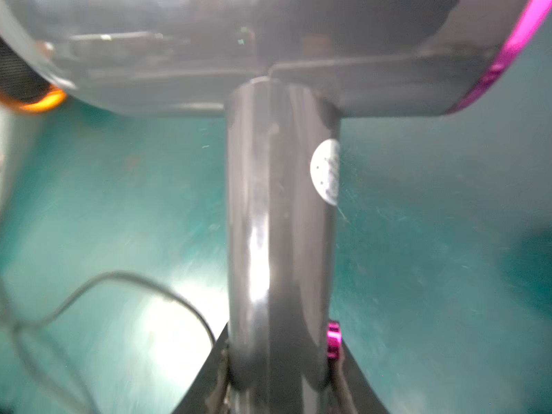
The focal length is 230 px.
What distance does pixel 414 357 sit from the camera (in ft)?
0.598

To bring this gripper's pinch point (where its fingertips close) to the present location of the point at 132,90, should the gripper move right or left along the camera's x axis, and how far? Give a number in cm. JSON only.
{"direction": "left", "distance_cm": 3.9}

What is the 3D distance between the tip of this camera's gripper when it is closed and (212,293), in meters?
0.137

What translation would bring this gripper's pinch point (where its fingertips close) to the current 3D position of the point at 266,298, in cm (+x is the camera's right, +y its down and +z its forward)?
(-0.3, -2.7, -3.6)

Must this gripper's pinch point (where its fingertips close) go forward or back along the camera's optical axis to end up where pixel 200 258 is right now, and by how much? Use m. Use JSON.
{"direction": "forward", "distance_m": 0.124}

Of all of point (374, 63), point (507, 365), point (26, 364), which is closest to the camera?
point (374, 63)

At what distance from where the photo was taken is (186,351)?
21.9cm

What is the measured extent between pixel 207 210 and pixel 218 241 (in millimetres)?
30

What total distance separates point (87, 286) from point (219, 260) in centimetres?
15.2

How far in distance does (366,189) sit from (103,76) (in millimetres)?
182

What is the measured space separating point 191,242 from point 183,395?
174 millimetres

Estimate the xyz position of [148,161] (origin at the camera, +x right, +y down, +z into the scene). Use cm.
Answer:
(-13.1, -4.4, 23.8)

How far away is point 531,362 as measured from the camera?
168 millimetres

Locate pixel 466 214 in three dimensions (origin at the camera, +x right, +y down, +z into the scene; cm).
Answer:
(14.7, 0.5, 18.0)

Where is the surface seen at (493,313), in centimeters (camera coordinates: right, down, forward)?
(16.1, 7.4, 17.4)

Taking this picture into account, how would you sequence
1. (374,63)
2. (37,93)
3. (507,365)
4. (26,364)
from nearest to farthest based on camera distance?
(374,63)
(507,365)
(37,93)
(26,364)

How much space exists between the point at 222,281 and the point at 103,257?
134mm

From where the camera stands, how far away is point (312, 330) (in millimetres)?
63

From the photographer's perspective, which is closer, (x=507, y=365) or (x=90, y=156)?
(x=507, y=365)

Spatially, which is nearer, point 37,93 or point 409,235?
point 409,235

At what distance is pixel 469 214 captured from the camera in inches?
7.07

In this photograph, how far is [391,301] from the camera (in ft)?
0.614

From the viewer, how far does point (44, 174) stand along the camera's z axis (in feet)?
0.867

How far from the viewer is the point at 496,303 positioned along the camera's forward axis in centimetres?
17.3

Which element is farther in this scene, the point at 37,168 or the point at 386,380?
the point at 37,168

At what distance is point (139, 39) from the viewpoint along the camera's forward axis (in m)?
0.053

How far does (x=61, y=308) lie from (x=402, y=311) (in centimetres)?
33.6
